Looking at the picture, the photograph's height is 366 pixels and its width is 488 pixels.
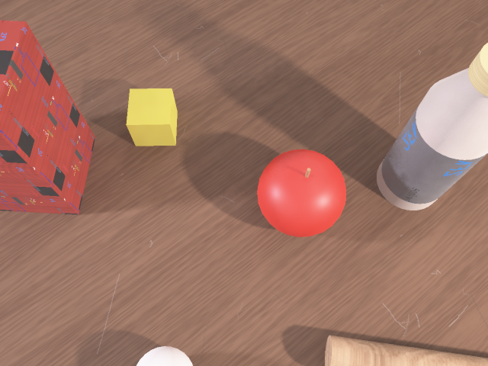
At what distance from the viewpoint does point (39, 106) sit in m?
0.278

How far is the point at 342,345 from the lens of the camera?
0.956 feet

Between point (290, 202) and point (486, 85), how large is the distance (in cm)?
13.4

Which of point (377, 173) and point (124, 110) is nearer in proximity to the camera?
point (377, 173)

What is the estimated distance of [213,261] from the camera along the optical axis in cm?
33.8

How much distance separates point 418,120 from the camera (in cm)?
28.0

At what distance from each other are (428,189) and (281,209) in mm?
108

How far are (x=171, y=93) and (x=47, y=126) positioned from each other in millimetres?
104

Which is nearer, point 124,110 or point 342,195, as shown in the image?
point 342,195

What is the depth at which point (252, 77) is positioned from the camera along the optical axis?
16.06 inches

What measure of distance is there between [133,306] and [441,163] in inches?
9.26

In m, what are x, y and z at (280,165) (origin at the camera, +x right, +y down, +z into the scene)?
(0.025, -0.013, 0.311)

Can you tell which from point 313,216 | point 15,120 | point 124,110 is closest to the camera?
point 15,120

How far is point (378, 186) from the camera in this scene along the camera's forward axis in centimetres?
36.3

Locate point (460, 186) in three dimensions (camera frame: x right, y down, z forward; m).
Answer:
(0.179, 0.003, 0.365)

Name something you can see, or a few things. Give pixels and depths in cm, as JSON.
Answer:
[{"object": "cube", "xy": [152, 117], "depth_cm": 35.0}]

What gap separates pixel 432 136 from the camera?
270 millimetres

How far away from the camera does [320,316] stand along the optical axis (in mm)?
322
